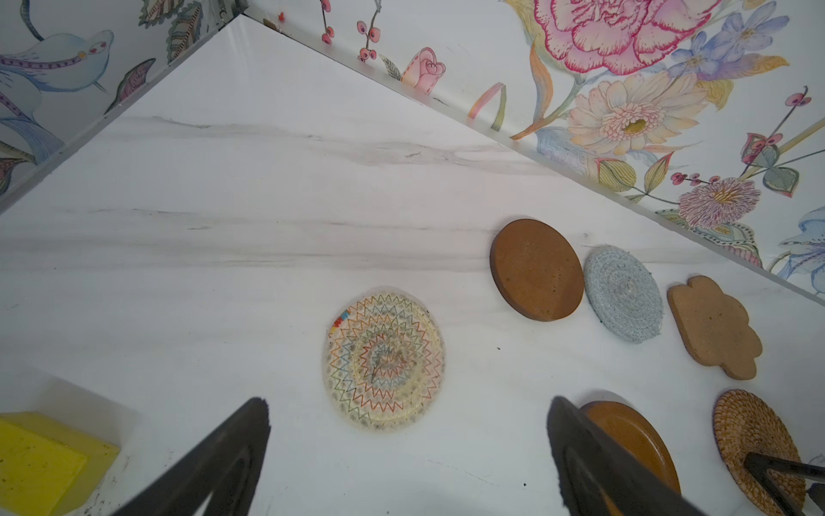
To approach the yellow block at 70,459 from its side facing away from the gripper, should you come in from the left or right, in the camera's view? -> left
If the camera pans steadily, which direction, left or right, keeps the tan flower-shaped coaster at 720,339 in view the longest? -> right
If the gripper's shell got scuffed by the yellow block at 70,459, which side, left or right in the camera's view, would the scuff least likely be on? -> right
